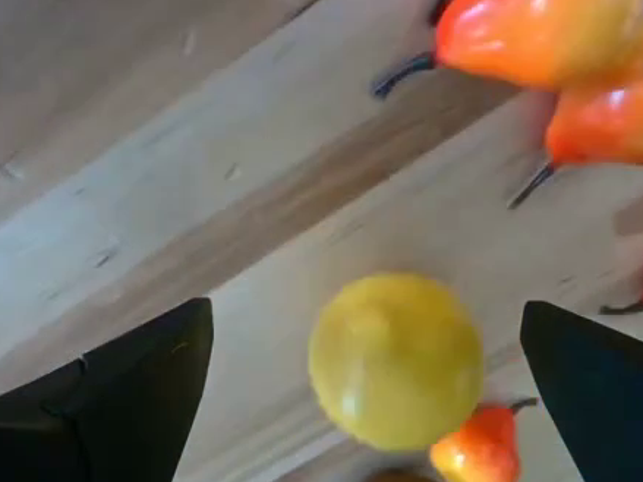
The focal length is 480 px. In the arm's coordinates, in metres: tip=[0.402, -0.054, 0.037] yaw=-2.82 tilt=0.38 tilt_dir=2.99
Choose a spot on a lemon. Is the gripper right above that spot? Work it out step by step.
Lemon: pixel (396, 343)
Spot straight below the gripper: (366, 325)
Gap right in the image ≈ 0.003 m
Gap up in the image ≈ 0.002 m
Image right, in the arm's axes = (cos(yaw), sin(yaw)) = (cos(-2.82), sin(-2.82)) = (-0.949, -0.316)
Image up, in the arm's axes = (-sin(yaw), cos(yaw)) = (0.316, -0.949)
Move = gap right × image right + gap up × image up = 0.003 × (-0.949, -0.316) + 0.002 × (0.316, -0.949) = (-0.002, -0.003) m
Target = tip + move = (0.402, -0.054) + (-0.002, -0.003) = (0.400, -0.057) m
Length of the move = √((-0.002)² + (-0.003)²) = 0.004 m
Lined up (within 0.02 m)? 0.004 < 0.02, so yes
